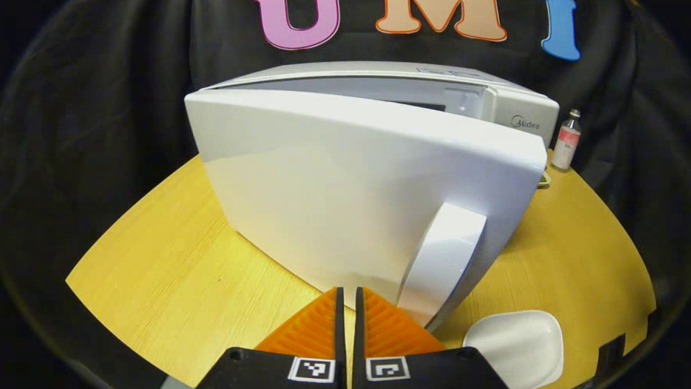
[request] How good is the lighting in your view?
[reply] The table and the objects on it are brightly lit, while the surroundings are very dark.
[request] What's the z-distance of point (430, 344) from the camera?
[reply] 8.2 cm from the camera.
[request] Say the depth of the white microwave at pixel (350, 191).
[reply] That's 13.7 cm.
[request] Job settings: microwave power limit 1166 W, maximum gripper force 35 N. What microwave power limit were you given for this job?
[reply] 1166 W
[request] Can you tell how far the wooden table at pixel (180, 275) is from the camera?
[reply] It's roughly 28.2 cm from the lens.
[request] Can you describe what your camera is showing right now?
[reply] A white microwave with its door partly open stands on a yellowish wooden table, with a white dish and a small bottle nearby, dark cloth and colourful letters behind, and orange gripper fingers in front.
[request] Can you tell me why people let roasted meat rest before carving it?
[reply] Resting helps the meat hold on to its juices when it is cut.
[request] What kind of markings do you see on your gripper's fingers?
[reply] Black-and-white square markers
